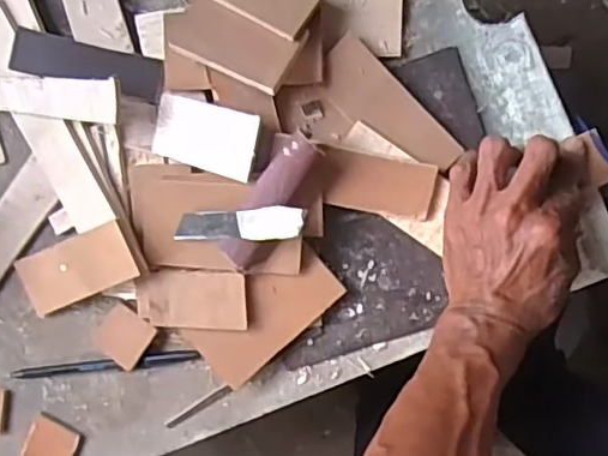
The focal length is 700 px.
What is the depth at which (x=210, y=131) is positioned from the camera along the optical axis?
0.47 metres

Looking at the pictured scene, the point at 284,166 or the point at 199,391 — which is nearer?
the point at 284,166

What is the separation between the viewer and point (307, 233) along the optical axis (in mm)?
483

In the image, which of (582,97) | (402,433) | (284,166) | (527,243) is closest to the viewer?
(402,433)

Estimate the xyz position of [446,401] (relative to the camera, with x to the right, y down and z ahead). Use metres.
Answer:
(0.074, 0.090, 0.363)

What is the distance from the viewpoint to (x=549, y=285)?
418 mm

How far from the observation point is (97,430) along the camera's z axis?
1.813 ft

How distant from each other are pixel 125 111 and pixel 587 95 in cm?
71.7

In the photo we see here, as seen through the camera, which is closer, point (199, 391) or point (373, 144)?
point (373, 144)

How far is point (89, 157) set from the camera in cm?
49.7

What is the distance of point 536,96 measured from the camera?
46.4cm

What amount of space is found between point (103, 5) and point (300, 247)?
0.22 metres

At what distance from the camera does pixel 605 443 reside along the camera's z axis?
648 millimetres

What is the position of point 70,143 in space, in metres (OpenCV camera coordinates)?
(-0.163, -0.059, 0.497)

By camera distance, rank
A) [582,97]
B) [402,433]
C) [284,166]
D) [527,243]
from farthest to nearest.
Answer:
1. [582,97]
2. [284,166]
3. [527,243]
4. [402,433]

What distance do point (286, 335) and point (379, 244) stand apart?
9.3 centimetres

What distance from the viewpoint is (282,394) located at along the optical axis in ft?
1.73

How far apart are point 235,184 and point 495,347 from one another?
198 mm

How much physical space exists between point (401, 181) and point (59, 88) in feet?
0.79

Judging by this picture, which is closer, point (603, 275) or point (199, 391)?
point (603, 275)

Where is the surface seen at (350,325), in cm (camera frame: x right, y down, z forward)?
(3.4, 7.1, 50.6)

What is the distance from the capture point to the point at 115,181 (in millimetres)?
501

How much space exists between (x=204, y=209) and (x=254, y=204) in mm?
36
